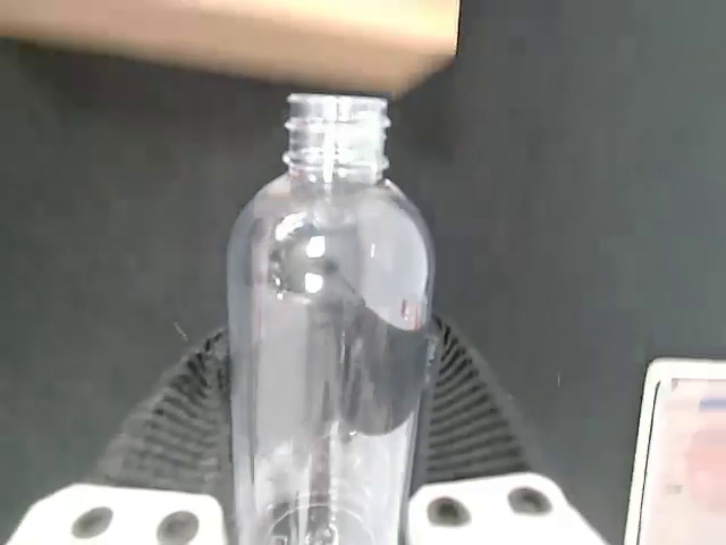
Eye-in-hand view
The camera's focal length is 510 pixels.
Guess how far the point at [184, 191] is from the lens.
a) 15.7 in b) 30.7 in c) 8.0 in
c)
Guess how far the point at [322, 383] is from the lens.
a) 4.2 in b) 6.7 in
a)
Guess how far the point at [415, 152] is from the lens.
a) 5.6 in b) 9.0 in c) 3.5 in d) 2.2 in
b)
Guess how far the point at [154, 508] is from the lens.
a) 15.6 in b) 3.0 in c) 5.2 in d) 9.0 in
b)
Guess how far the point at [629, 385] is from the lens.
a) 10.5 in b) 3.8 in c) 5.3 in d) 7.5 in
a)
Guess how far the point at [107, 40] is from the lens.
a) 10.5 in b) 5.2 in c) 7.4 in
c)
